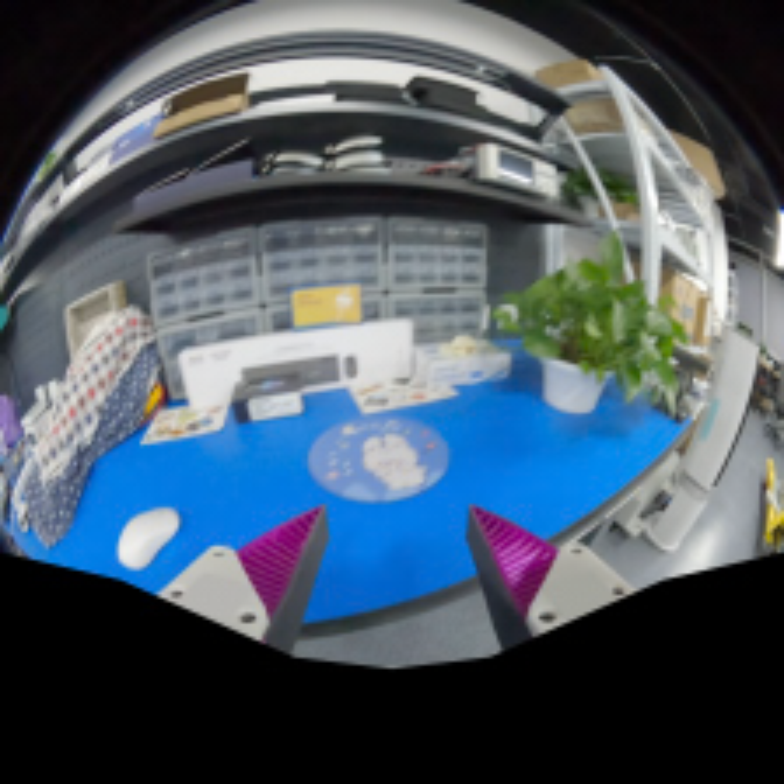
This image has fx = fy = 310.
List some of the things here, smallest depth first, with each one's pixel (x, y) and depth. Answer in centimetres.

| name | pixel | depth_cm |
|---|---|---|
| white electronic device | [218, 586] | 7.1 |
| green potted plant | [586, 327] | 41.6 |
| round blue mouse pad | [369, 460] | 45.2 |
| white electronic device | [491, 162] | 45.9 |
| paper card | [169, 425] | 53.7 |
| clear plastic container | [218, 274] | 56.2 |
| clear plastic container | [173, 341] | 57.6 |
| clear plastic container | [302, 253] | 60.4 |
| paper card | [330, 306] | 60.9 |
| white electronic device | [327, 358] | 65.0 |
| paper card | [393, 393] | 65.6 |
| clear plastic container | [421, 253] | 68.1 |
| cardboard box | [491, 362] | 69.0 |
| clear plastic container | [442, 316] | 77.0 |

